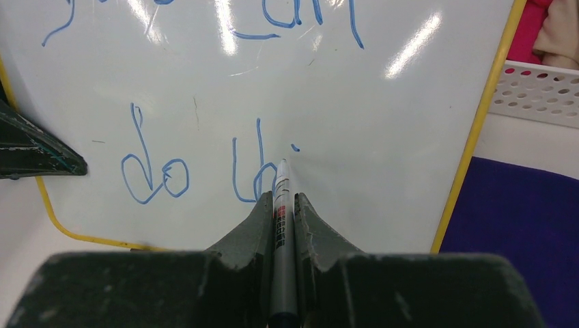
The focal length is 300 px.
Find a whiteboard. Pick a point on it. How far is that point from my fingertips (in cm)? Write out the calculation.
Where the fingertips would meet: pixel (285, 198), depth ≈ 15.0 cm
Whiteboard: pixel (190, 90), depth ≈ 21.4 cm
Ahead = object depth - fingertip depth = 21.4 - 15.0 = 6.4 cm
Right of the fingertips ≈ -7.0 cm
Down from the fingertips ≈ -7.1 cm
Distance = √(ahead² + right² + down²) = √(6.4² + (-7.0)² + (-7.1)²) = 11.8 cm
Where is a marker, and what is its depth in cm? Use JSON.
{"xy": [284, 205], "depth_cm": 13.0}
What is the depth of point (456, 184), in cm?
21.5
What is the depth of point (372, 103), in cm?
19.9
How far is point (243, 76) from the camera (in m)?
0.20
